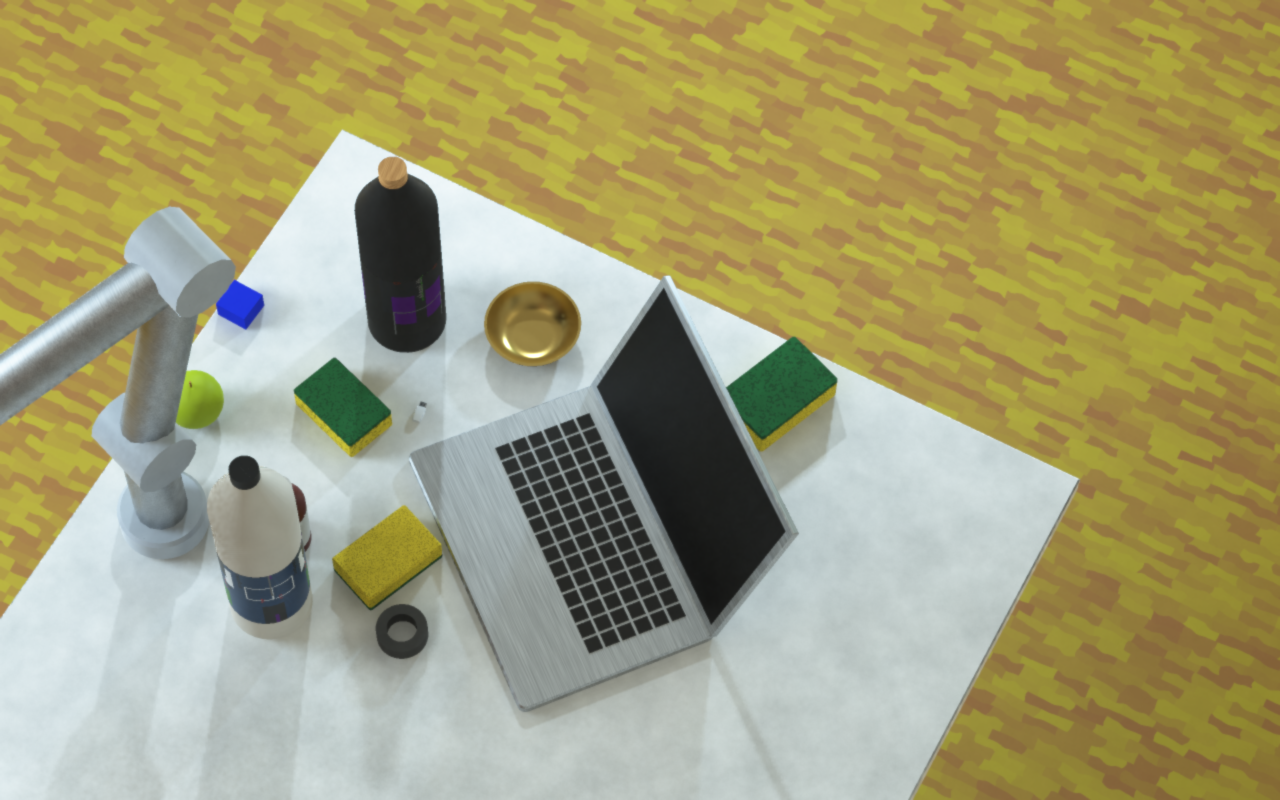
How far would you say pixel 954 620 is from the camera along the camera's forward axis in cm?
334.5

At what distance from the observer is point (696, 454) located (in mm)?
3301

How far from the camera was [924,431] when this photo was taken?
11.322ft

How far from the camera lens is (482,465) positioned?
340.9 cm

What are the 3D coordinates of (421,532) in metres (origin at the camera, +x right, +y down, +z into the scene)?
(-0.233, 0.141, 3.351)

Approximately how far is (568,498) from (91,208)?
130.9 centimetres

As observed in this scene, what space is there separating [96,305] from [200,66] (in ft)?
5.235

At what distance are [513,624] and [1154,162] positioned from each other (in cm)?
157.4

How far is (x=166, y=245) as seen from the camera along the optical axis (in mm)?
2983

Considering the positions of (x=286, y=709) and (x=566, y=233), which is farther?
(x=566, y=233)

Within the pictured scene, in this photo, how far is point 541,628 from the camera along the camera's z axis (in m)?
3.319

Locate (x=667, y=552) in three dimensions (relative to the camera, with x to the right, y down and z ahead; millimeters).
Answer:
(29, 163, 3363)

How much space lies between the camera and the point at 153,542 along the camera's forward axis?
3.333 m

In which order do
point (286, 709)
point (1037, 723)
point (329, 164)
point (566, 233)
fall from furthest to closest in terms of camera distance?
point (566, 233) → point (1037, 723) → point (329, 164) → point (286, 709)

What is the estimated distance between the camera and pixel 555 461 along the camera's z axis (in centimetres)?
341.2

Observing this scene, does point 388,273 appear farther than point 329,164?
No

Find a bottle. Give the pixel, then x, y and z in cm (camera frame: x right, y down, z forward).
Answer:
(260, 549), at (-37.7, 14.9, 312.9)

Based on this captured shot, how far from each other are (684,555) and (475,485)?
0.243m
